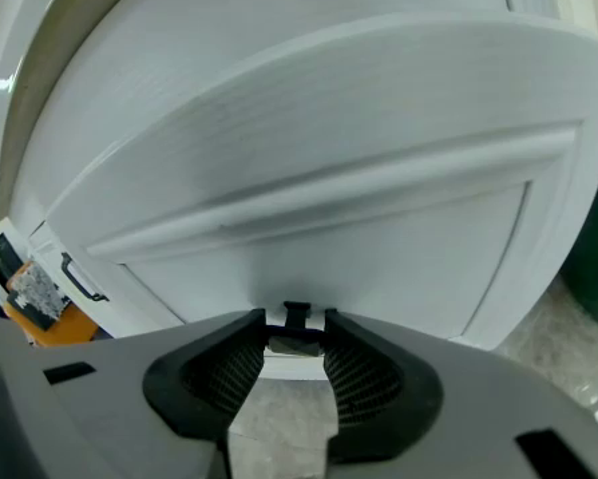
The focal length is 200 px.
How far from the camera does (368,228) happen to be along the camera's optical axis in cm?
8.1

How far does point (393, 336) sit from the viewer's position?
3.05 inches

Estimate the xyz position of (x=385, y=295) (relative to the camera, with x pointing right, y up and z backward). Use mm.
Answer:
(48, -32, -107)

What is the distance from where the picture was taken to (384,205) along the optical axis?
7.0 cm

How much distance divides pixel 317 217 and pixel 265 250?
0.032m

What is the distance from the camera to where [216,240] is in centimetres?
9.0

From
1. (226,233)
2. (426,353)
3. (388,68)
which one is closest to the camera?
(388,68)

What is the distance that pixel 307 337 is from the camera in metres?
0.103

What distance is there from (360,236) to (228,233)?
58 millimetres

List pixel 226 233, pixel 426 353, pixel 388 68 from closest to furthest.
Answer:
pixel 388 68
pixel 426 353
pixel 226 233

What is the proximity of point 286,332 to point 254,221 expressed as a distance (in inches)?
2.42

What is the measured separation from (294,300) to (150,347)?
0.243 feet

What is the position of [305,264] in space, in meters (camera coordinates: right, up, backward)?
(0.003, -0.012, -0.098)

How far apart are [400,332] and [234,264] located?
0.085 m

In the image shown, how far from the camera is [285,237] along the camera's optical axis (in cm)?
8.7

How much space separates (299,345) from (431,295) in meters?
0.081

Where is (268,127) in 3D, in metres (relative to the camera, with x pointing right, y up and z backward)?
(-0.009, 0.033, -0.054)

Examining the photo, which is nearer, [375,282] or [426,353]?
[426,353]

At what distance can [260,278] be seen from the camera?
10.5 centimetres

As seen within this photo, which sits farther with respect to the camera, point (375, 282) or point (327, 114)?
point (375, 282)

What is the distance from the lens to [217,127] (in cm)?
5.5

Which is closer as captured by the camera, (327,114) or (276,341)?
(327,114)

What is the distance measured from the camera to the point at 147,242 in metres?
0.099
